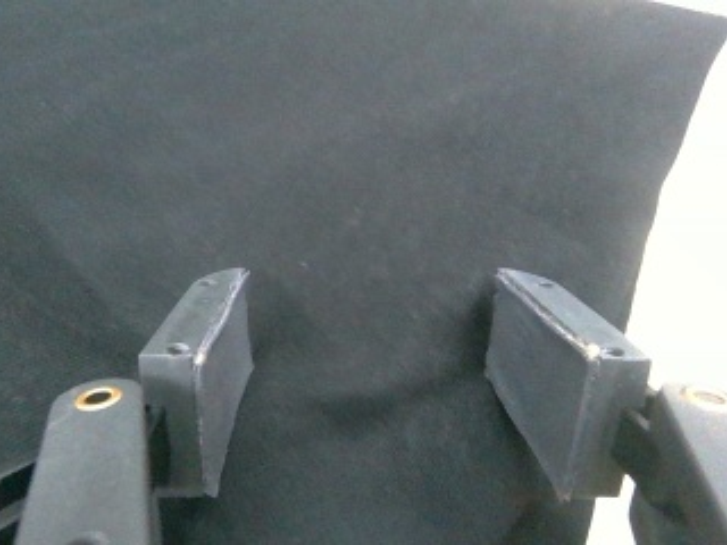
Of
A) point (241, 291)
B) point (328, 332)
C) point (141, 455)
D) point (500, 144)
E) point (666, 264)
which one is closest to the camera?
point (141, 455)

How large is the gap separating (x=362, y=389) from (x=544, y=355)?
43 mm

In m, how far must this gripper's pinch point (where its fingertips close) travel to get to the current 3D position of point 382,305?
0.021

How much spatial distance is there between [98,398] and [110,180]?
111mm

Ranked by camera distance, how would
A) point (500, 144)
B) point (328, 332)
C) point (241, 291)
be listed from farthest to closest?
point (500, 144) > point (328, 332) > point (241, 291)

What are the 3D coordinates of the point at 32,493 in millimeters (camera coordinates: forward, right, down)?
(50, -35, 24)

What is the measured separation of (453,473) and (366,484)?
0.018m

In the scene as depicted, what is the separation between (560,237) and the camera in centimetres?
15.6

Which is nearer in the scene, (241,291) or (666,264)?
(241,291)

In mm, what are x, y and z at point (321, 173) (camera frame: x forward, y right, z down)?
(163, -14, -33)

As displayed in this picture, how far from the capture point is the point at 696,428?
0.064 meters

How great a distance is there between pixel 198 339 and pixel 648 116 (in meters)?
0.175

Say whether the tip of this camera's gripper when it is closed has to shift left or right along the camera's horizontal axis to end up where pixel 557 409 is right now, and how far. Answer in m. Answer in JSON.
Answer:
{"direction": "right", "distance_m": 0.032}

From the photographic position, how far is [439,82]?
18.2cm

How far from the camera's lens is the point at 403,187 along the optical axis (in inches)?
6.44

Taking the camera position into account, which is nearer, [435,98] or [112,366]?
[112,366]

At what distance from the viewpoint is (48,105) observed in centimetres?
16.7

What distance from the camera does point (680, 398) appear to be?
0.070 meters

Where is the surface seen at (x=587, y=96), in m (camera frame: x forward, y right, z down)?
(0.185, 0.080, -0.064)

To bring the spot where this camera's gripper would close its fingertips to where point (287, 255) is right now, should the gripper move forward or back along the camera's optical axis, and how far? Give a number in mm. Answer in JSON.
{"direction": "forward", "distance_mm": 31}

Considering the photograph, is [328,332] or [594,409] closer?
[594,409]

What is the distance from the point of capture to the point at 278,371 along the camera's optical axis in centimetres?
11.8

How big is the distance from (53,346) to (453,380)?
3.92 inches

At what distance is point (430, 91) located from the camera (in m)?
0.181

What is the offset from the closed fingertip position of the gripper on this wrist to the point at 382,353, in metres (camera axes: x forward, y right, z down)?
(0.010, 0.005, 0.013)

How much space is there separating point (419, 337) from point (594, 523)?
0.052 meters

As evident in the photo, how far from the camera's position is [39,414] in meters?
0.103
